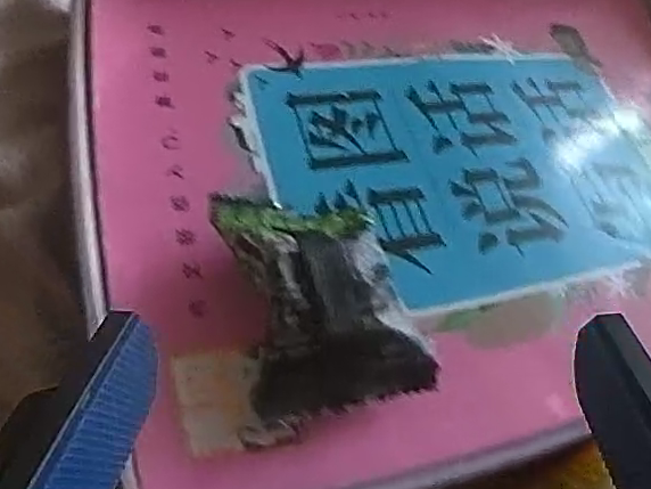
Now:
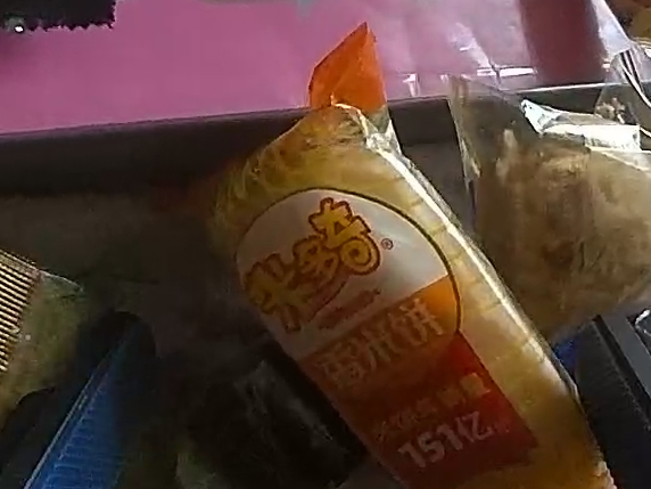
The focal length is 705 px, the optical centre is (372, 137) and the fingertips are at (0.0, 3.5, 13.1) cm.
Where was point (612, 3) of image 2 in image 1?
out of view
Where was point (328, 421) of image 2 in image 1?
out of view
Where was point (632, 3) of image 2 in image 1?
out of view
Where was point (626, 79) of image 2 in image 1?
out of view
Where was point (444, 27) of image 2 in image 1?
[650, 325]
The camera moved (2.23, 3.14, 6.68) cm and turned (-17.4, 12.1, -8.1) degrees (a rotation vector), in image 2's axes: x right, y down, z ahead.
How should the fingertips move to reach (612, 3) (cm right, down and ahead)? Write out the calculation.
In image 1: out of view, so can't triangulate
Depth by eye ≈ 20.3 cm
Right of the camera ≈ 7.3 cm
Down from the camera ≈ -4.1 cm
Offset = (right, down, depth) − fingertips = (7.3, -4.1, 20.3) − (0.0, 3.5, 13.1) = (7.3, -7.6, 7.2) cm
Is that point where the fingertips would close? no
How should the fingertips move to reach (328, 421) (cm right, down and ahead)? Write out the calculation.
In image 1: out of view, so can't triangulate
Depth by eye ≈ 11.6 cm
Right of the camera ≈ -0.8 cm
Down from the camera ≈ 4.9 cm
Offset = (right, down, depth) − fingertips = (-0.8, 4.9, 11.6) − (0.0, 3.5, 13.1) = (-0.8, 1.4, -1.5) cm
Is that point where the fingertips would close? maybe
